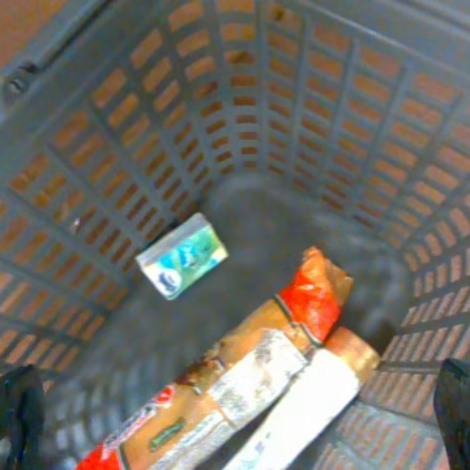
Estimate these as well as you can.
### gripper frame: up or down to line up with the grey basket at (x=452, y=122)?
up

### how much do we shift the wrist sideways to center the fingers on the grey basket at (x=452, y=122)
right by 12.3cm

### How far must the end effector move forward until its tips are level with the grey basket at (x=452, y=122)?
18.1cm

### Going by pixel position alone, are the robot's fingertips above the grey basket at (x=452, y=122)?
no

